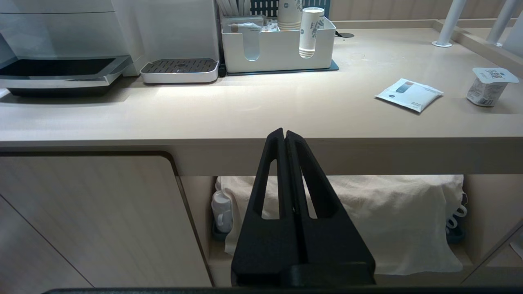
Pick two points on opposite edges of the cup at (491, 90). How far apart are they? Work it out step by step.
Physical size ≈ 7.9 cm
Endpoints: (488, 106), (497, 67)
Size in the image = √((497 − 488)² + (106 − 67)²) = 40 px
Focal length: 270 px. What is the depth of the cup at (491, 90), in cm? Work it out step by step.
Distance from the camera = focal length × physical size ÷ size in the image = 270 × 7.9 ÷ 40 = 53.3 cm
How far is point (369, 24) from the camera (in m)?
0.99
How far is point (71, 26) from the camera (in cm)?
60.6
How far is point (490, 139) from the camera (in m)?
0.47
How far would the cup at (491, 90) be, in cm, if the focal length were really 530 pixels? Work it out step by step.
Distance from the camera = focal length × physical size ÷ size in the image = 530 × 7.9 ÷ 40 = 104.7 cm
